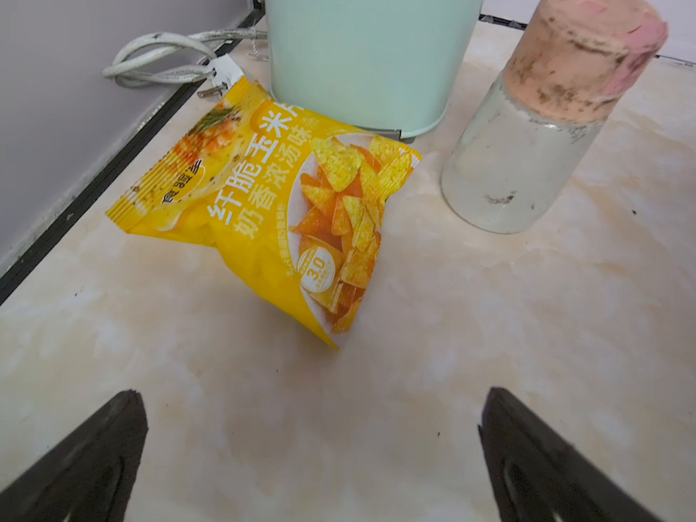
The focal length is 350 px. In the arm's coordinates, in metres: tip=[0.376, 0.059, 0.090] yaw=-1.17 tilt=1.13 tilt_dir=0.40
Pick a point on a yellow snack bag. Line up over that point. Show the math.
Yellow snack bag: at (273, 185)
Going straight down, the gripper lands at: (307, 447)
Gap right in the image ≈ -0.017 m
Gap up in the image ≈ 0.102 m
Image right, in the arm's axes = (cos(yaw), sin(yaw)) = (cos(-1.17), sin(-1.17)) = (0.390, -0.921)
Image up, in the arm's axes = (-sin(yaw), cos(yaw)) = (0.921, 0.390)
Move = gap right × image right + gap up × image up = -0.017 × (0.390, -0.921) + 0.102 × (0.921, 0.390) = (0.087, 0.055) m
New position = tip + move = (0.376, 0.059) + (0.087, 0.055) = (0.463, 0.114) m
Length of the move = √(0.087² + 0.055²) = 0.103 m
Lined up before moving (within 0.02 m)? 0.103 ≥ 0.02, so no
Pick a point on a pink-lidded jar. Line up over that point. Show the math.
Pink-lidded jar: at (594, 34)
Going straight down, the gripper lands at: (307, 447)
Gap right in the image ≈ 0.109 m
Gap up in the image ≈ 0.111 m
Image right, in the arm's axes = (cos(yaw), sin(yaw)) = (cos(-1.17), sin(-1.17)) = (0.390, -0.921)
Image up, in the arm's axes = (-sin(yaw), cos(yaw)) = (0.921, 0.390)
Move = gap right × image right + gap up × image up = 0.109 × (0.390, -0.921) + 0.111 × (0.921, 0.390) = (0.145, -0.057) m
New position = tip + move = (0.376, 0.059) + (0.145, -0.057) = (0.521, 0.002) m
Length of the move = √(0.145² + (-0.057)²) = 0.156 m
Lined up before moving (within 0.02 m)? 0.156 ≥ 0.02, so no
